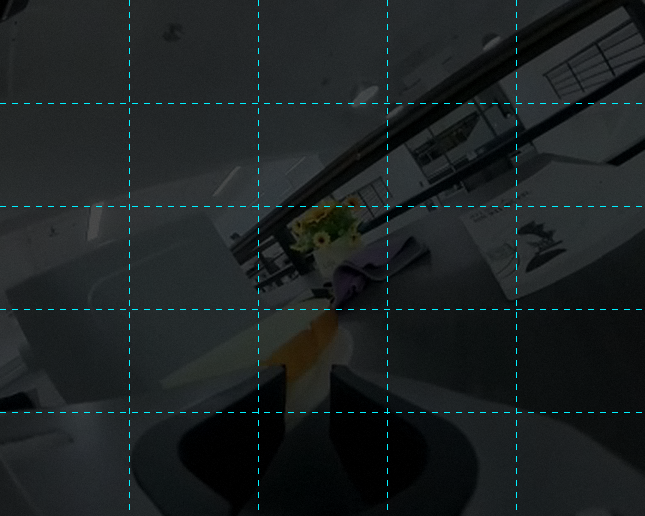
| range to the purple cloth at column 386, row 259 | 1.4 feet |
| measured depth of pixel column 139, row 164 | 6.5 feet |
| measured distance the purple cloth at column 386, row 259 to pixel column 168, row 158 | 9.0 feet |
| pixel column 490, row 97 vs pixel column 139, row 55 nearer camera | pixel column 139, row 55 |
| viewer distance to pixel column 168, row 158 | 7.5 feet |
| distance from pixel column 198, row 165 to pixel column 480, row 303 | 9.9 feet |
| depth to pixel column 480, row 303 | 0.7 feet |
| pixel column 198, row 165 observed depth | 8.4 feet |
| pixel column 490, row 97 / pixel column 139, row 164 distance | 26.4 feet |
